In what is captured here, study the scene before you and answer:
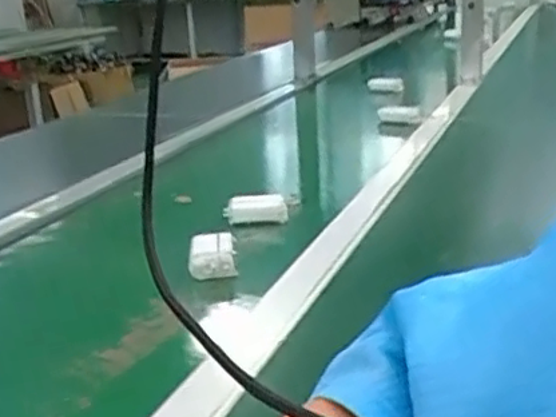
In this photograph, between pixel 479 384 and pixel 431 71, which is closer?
pixel 479 384

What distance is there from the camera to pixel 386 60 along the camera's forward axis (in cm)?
246.2

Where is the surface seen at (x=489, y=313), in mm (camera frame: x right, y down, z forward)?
(75, 37, 279)

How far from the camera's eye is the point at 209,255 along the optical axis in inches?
26.24

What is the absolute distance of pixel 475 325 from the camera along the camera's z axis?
0.28 m

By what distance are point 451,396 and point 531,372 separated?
0.089ft

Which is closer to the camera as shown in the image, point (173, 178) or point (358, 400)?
point (358, 400)

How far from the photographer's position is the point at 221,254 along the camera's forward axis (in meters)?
0.68

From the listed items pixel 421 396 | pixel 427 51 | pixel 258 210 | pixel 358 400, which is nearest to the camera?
pixel 421 396

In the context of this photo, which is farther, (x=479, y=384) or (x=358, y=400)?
(x=358, y=400)

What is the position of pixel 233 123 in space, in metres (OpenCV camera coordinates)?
(-0.075, -0.142, 1.310)

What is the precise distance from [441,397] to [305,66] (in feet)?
5.10

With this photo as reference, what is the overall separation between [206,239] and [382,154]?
6.335 ft

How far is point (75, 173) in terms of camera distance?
155.0cm

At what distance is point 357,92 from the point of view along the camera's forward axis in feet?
7.42

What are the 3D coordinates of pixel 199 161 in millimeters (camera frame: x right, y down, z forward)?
(-121, -73, 1208)

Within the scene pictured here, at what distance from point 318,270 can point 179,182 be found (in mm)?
519

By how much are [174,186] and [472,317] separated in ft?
3.05

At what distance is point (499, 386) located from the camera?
0.817 feet

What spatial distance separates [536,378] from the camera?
0.25 metres

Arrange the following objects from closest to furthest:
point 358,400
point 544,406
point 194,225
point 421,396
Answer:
point 544,406
point 421,396
point 358,400
point 194,225

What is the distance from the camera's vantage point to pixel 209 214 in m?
1.29

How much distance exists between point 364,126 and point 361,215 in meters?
1.53
